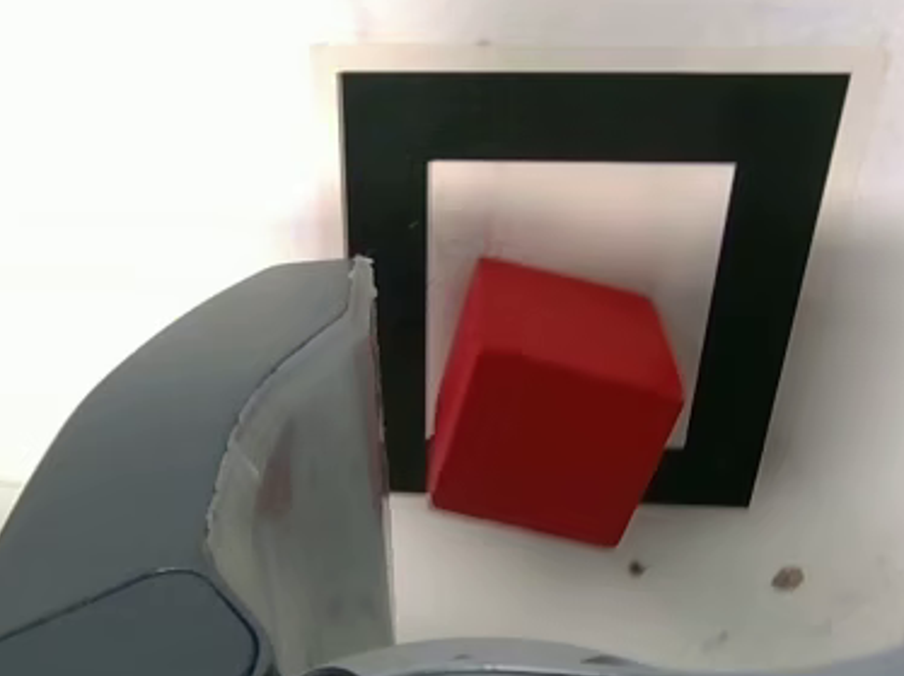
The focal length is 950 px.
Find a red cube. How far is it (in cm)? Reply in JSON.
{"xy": [564, 392], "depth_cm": 17.4}
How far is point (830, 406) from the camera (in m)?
0.214
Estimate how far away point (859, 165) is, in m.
0.185
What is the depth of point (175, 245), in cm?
21.1
